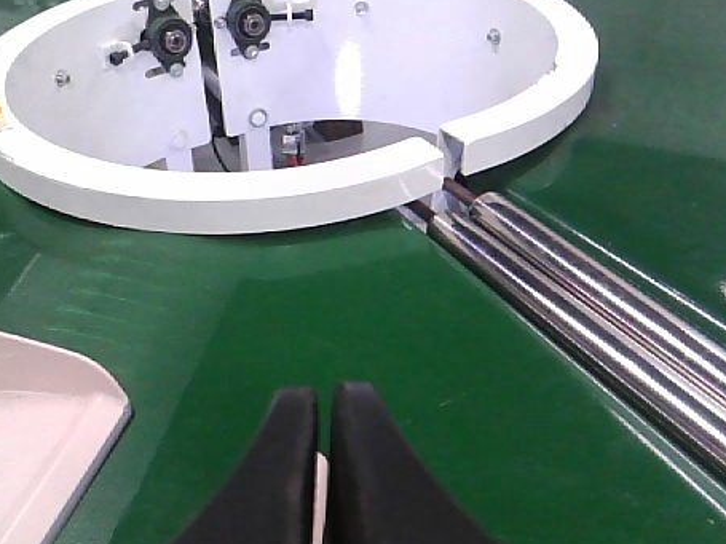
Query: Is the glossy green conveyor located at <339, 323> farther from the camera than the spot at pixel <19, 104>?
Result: no
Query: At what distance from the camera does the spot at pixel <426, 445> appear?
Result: 0.446 metres
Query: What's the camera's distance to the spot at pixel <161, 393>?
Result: 0.477 metres
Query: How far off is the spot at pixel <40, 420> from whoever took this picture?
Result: 0.455 metres
